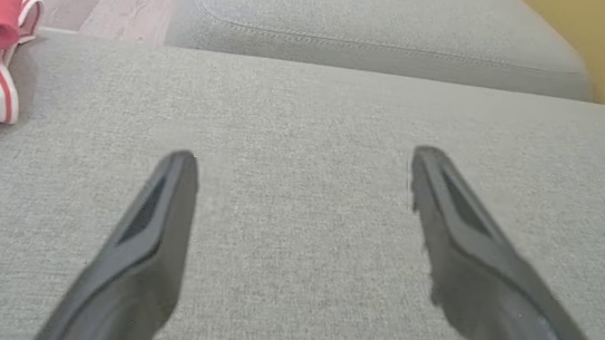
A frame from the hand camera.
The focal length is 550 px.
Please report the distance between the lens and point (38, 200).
275 mm
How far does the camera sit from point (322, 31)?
635 mm
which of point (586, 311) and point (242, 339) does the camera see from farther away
point (586, 311)
